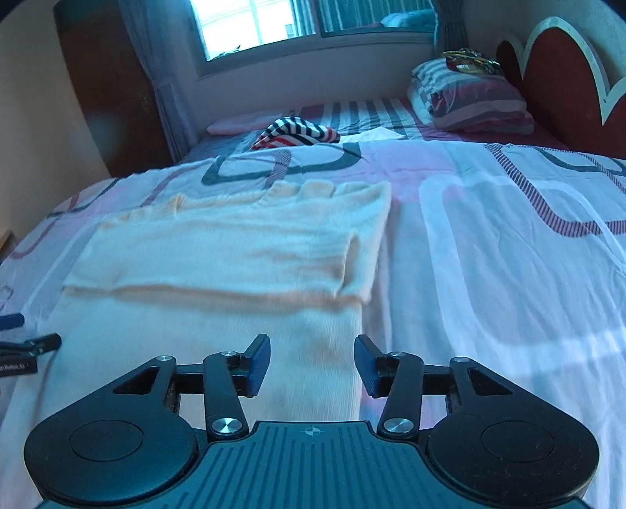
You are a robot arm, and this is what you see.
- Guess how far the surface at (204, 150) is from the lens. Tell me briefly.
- About 140.8cm from the camera.
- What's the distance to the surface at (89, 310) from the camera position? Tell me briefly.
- Approximately 24.7cm.
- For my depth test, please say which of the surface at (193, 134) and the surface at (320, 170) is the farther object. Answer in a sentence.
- The surface at (193, 134) is further away.
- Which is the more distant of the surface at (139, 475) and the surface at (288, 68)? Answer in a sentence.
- The surface at (288, 68) is more distant.
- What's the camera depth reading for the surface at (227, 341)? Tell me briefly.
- Approximately 19.9cm.
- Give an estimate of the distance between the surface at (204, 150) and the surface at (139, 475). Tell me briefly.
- Somewhere around 163.5cm.
